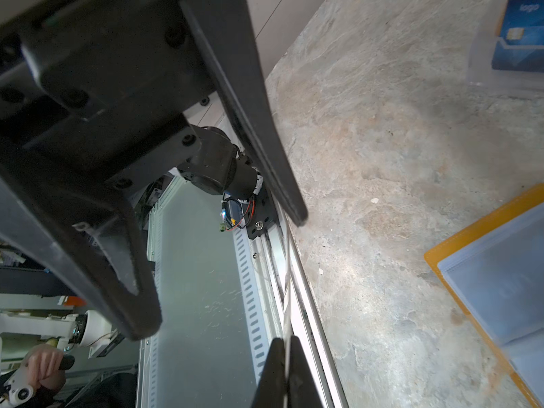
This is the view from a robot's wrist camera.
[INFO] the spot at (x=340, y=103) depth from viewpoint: 37.1 cm
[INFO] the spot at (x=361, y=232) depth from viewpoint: 28.1 cm
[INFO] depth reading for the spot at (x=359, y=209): 29.2 cm
